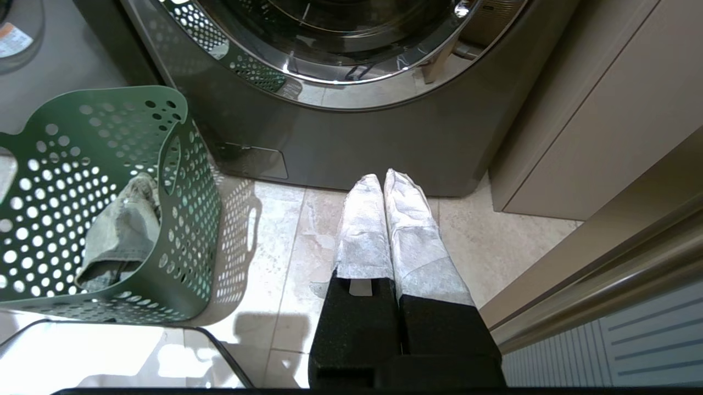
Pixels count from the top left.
* **nearer of pixel (294, 239) and pixel (100, 45):** Pixel (100, 45).
* **the pale floor tiles at pixel (467, 241) camera depth:** 82.4 cm.
* **range offset pixel (272, 140) behind pixel (675, 304):** 50.9 cm.
* **depth to pixel (539, 187):** 75.3 cm.
* **depth of pixel (507, 201):** 81.7 cm.
* **camera range to pixel (524, 100):** 62.0 cm.
* **distance pixel (675, 304) to the pale floor tiles at pixel (467, 241):** 58.8 cm.
